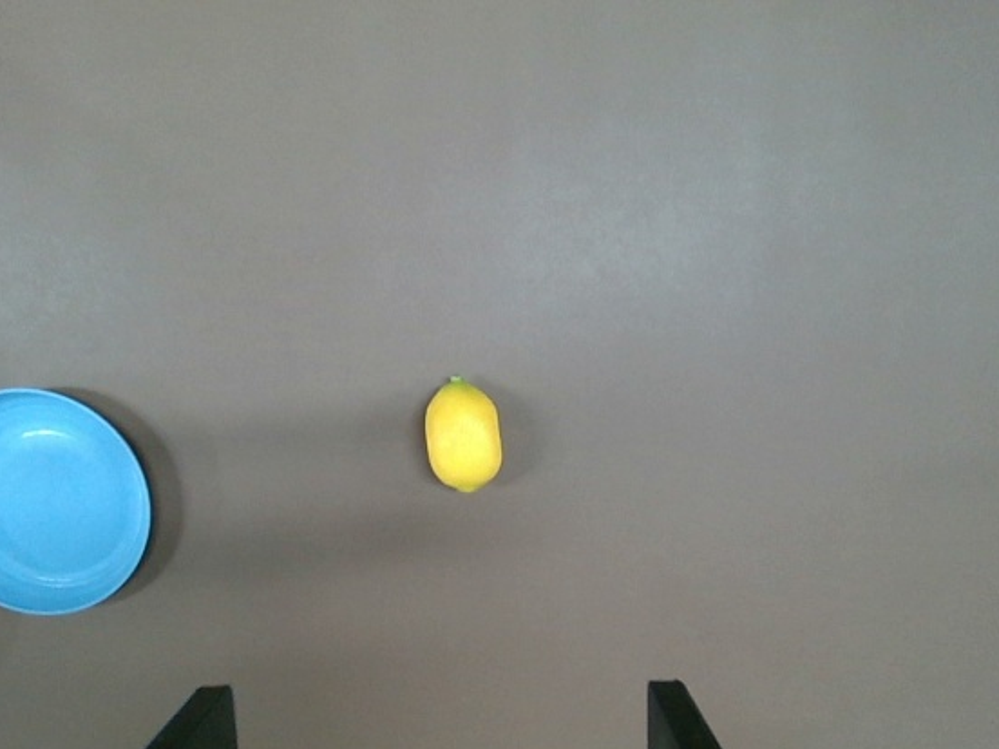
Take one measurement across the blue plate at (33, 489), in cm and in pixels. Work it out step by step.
Actual size ≈ 19.5 cm
Edge pixels: (33, 389), (33, 612)
Size in the image = 612 - 389 = 223 px
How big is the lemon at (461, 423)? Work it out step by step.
Actual size ≈ 9.1 cm
Edge pixels: (457, 376), (468, 490)
Size in the image = sqrt((468 - 457)^2 + (490 - 376)^2) = 115 px
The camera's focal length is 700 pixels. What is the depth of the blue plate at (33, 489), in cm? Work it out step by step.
Distance from the camera = focal length * actual size / size in the image = 700 * 19.5 / 223 = 61.2 cm
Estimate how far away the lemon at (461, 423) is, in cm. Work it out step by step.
Distance from the camera = focal length * actual size / size in the image = 700 * 9.1 / 115 = 55.4 cm
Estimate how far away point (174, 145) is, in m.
0.56
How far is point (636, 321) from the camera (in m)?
0.58
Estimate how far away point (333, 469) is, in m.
0.60
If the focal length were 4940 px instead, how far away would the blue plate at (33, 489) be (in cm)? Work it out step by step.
Distance from the camera = focal length * actual size / size in the image = 4940 * 19.5 / 223 = 432.0 cm
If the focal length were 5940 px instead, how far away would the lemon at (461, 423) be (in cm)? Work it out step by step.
Distance from the camera = focal length * actual size / size in the image = 5940 * 9.1 / 115 = 470.0 cm
